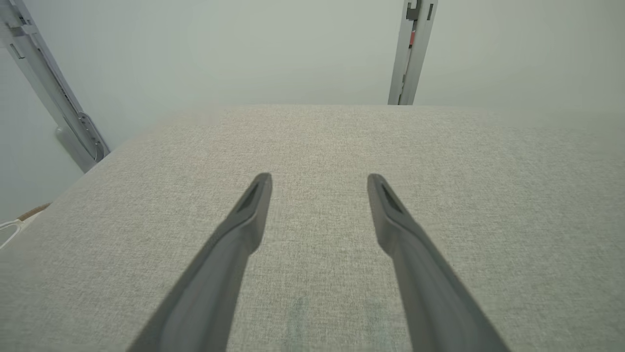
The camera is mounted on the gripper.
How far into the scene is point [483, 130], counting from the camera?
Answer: Roughly 0.323 meters
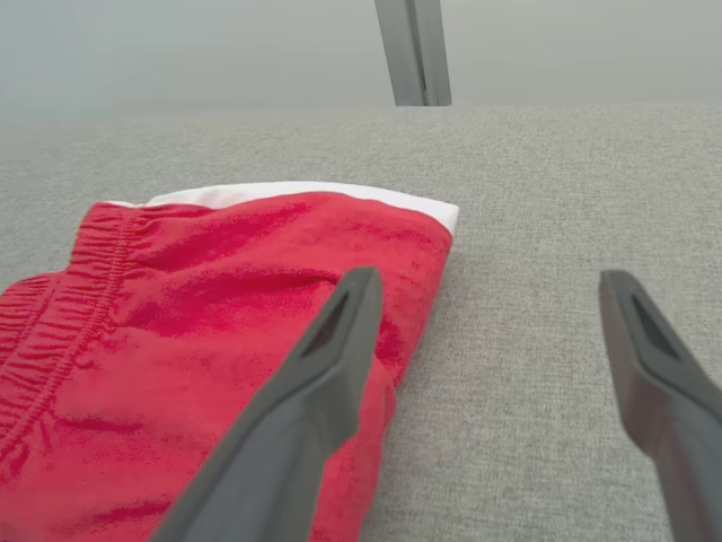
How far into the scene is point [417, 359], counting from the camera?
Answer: Roughly 0.209 meters
